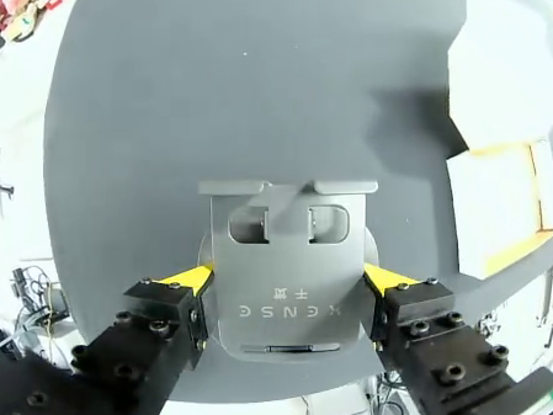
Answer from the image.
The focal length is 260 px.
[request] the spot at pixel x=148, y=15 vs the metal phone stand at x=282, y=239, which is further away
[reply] spot at pixel x=148, y=15
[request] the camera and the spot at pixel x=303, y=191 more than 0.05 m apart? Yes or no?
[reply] yes
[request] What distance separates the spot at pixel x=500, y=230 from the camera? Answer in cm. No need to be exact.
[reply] 25
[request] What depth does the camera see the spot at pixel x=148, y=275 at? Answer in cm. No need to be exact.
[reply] 26
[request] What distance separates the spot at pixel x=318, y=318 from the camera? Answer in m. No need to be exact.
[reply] 0.10
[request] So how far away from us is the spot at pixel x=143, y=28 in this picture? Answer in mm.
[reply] 249
